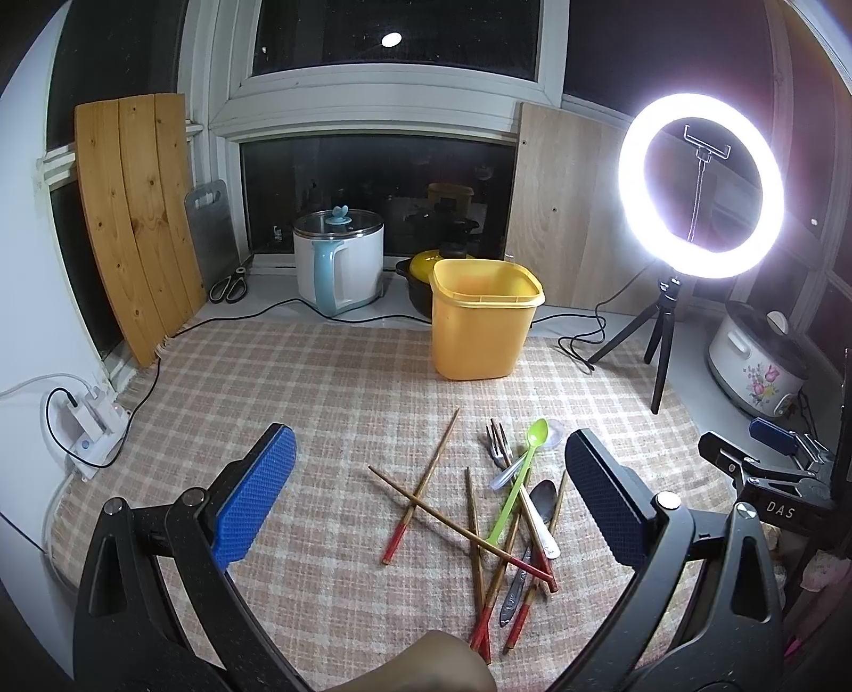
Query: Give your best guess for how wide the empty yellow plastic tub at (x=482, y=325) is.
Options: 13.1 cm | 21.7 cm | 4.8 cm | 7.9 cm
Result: 13.1 cm
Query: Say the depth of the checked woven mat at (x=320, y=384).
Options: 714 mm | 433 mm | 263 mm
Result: 433 mm
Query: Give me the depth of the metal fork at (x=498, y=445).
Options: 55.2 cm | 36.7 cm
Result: 36.7 cm
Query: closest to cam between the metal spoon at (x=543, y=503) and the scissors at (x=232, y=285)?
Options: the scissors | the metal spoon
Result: the metal spoon
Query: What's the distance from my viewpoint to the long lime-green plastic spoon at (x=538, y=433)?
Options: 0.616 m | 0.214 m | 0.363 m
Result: 0.363 m
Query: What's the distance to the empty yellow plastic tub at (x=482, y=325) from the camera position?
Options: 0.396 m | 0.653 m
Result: 0.396 m
